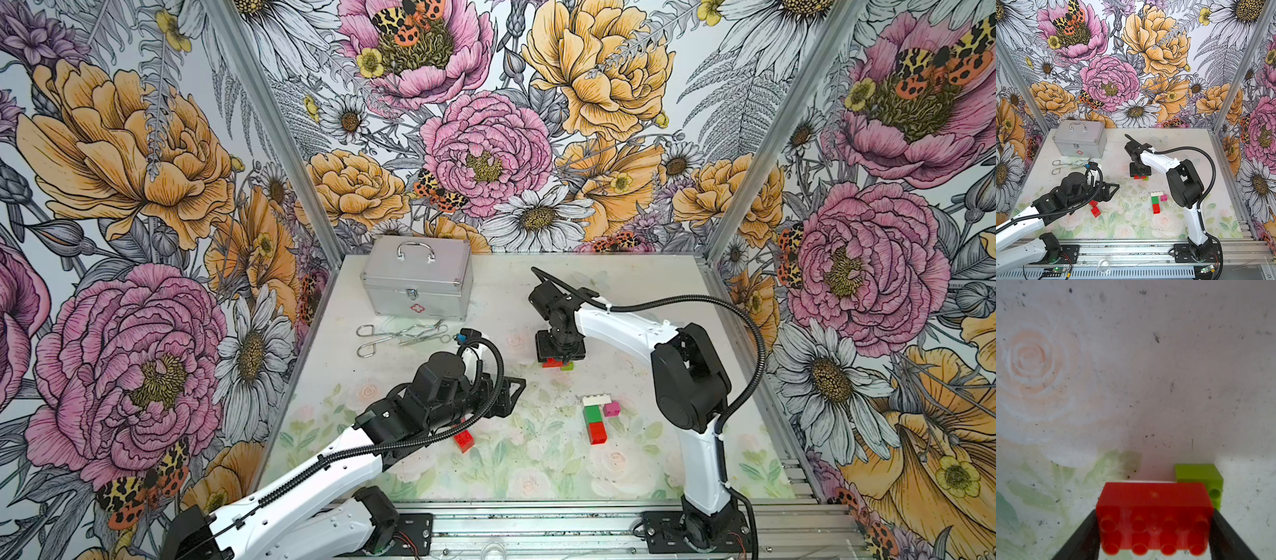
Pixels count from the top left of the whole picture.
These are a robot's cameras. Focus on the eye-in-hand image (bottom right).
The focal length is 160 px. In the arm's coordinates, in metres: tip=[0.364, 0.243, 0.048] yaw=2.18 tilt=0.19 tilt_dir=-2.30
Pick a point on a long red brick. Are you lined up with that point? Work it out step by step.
Long red brick: pixel (1153, 498)
Spot straight below the gripper: (1156, 515)
Gap right in the picture ≈ -0.002 m
Gap up in the picture ≈ 0.015 m
Picture right, in the arm's axes = (cos(yaw), sin(yaw)) = (cos(2.18), sin(2.18)) = (-0.572, 0.820)
Picture up, in the arm's axes = (-sin(yaw), cos(yaw)) = (-0.820, -0.572)
Move = gap right × picture right + gap up × picture up = -0.002 × (-0.572, 0.820) + 0.015 × (-0.820, -0.572) = (-0.011, -0.010) m
Goal = tip + move = (0.364, 0.243) + (-0.011, -0.010) = (0.353, 0.233) m
Length of the move = √((-0.011)² + (-0.010)²) = 0.015 m
Lined up (within 0.02 m)? 0.015 < 0.02, so yes
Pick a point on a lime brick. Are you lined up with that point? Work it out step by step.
Lime brick: pixel (1199, 473)
Spot straight below the gripper: (1156, 515)
Gap right in the picture ≈ 0.030 m
Gap up in the picture ≈ 0.013 m
Picture right, in the arm's axes = (cos(yaw), sin(yaw)) = (cos(2.18), sin(2.18)) = (-0.572, 0.820)
Picture up, in the arm's axes = (-sin(yaw), cos(yaw)) = (-0.820, -0.572)
Move = gap right × picture right + gap up × picture up = 0.030 × (-0.572, 0.820) + 0.013 × (-0.820, -0.572) = (-0.028, 0.017) m
Goal = tip + move = (0.364, 0.243) + (-0.028, 0.017) = (0.336, 0.260) m
Length of the move = √((-0.028)² + 0.017²) = 0.033 m
Lined up (within 0.02 m)? 0.033 ≥ 0.02, so no
